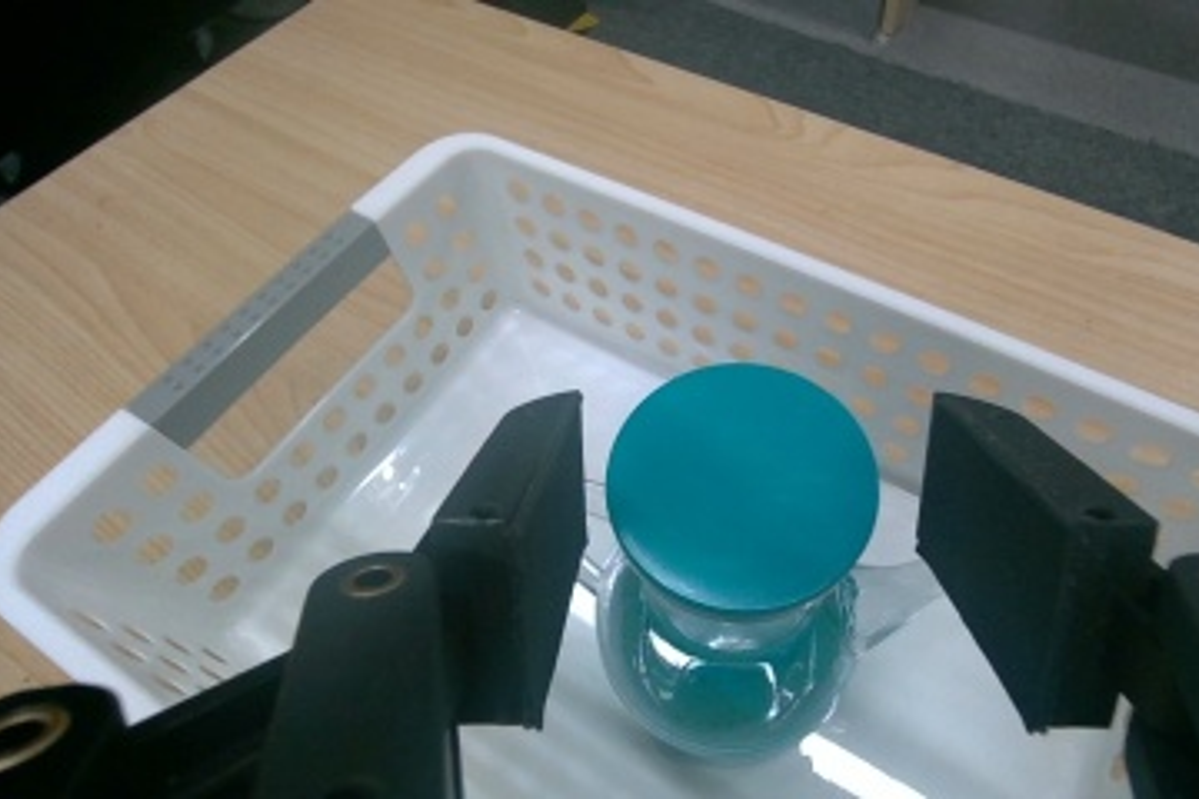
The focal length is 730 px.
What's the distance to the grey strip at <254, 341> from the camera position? Its depth is about 19.4 centimetres.
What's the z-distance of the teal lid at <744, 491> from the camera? Looks like 8.9 centimetres.
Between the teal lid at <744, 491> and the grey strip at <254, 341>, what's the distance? Close to 16.4 centimetres.
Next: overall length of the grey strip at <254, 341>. My estimate is 7.8 centimetres.
